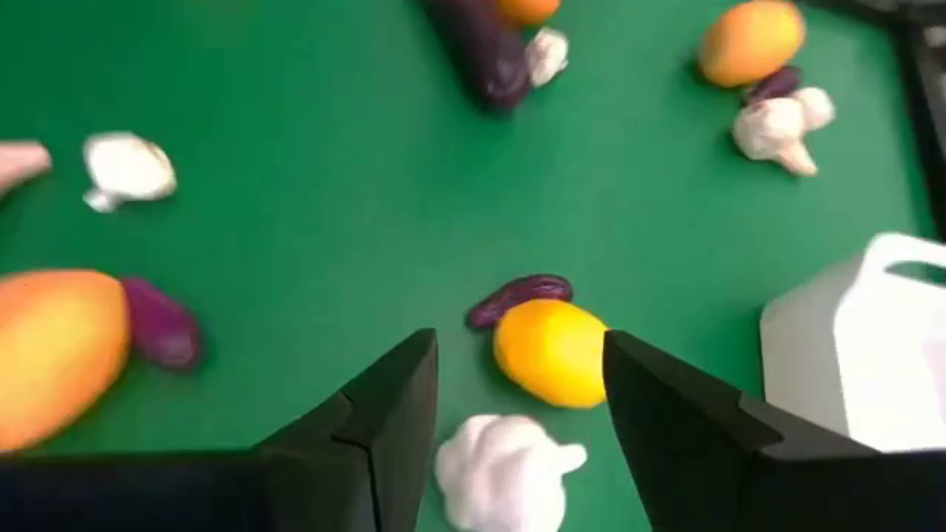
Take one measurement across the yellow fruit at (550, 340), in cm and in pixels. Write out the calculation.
Actual span ≈ 4.8 cm
Endpoints: (549, 402), (551, 300)
Span in pixels = √((551 - 549)² + (402 - 300)²) = 102 px
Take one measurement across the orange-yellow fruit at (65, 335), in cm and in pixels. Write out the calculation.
Actual span ≈ 6.1 cm
Endpoints: (65, 271), (65, 424)
Span in pixels = 424 - 271 = 153 px
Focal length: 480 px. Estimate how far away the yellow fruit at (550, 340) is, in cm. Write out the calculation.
Distance from the camera = focal length × actual span / span in pixels = 480 × 4.8 / 102 = 22.6 cm
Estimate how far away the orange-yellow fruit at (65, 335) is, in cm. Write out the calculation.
Distance from the camera = focal length × actual span / span in pixels = 480 × 6.1 / 153 = 19.1 cm
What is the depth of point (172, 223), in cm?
24.2
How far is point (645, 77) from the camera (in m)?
0.362
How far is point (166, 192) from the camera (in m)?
0.247
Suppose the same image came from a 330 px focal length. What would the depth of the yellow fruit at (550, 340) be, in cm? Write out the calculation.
Distance from the camera = focal length × actual span / span in pixels = 330 × 4.8 / 102 = 15.5 cm
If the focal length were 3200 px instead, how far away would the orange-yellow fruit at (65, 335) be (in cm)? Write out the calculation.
Distance from the camera = focal length × actual span / span in pixels = 3200 × 6.1 / 153 = 127.6 cm
